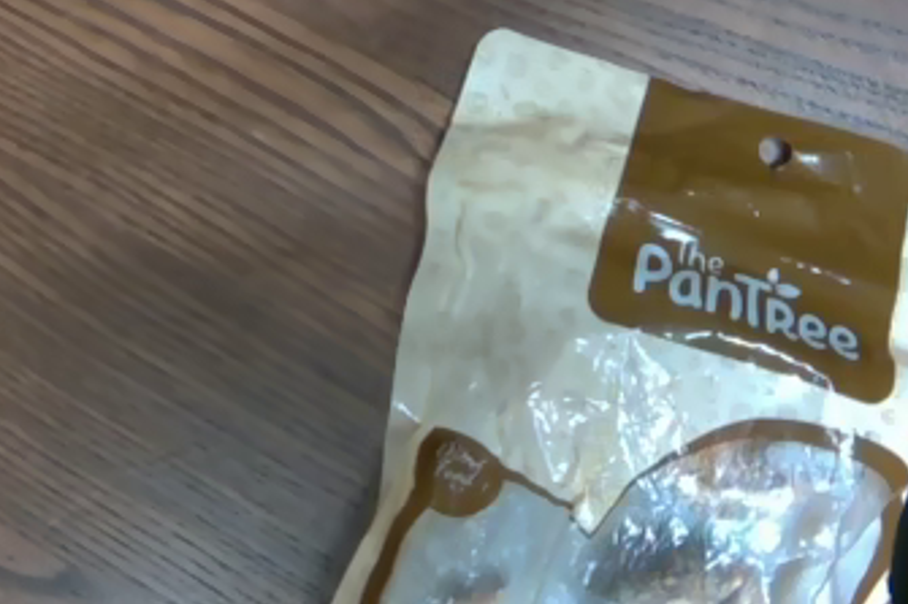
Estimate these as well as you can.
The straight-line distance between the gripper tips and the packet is 0.127 m.
